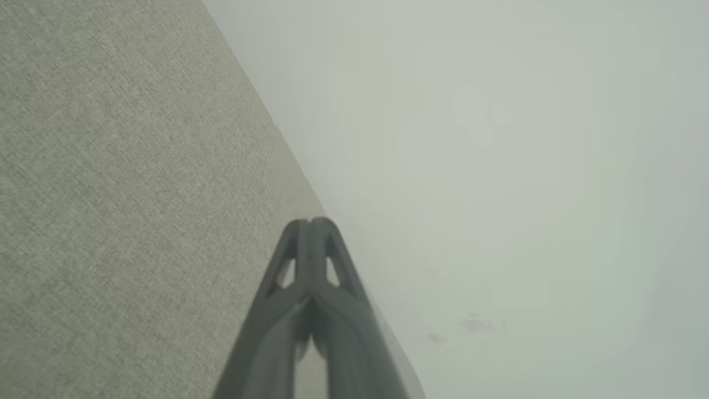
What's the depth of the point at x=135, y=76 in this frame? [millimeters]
238

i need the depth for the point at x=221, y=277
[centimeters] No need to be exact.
25

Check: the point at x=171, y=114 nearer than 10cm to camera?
nope

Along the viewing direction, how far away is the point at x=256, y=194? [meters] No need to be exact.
0.33

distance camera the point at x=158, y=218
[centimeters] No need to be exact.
22

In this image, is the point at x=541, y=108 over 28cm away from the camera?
yep

